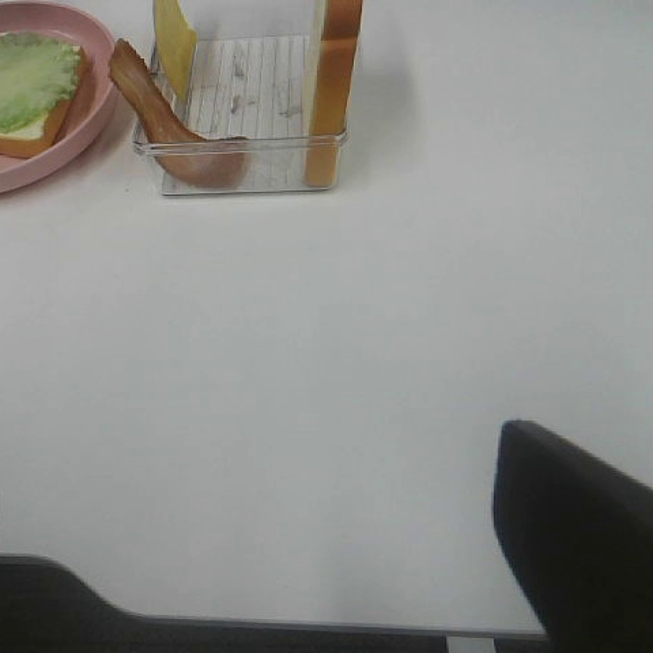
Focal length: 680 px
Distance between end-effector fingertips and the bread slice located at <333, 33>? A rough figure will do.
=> 30 cm
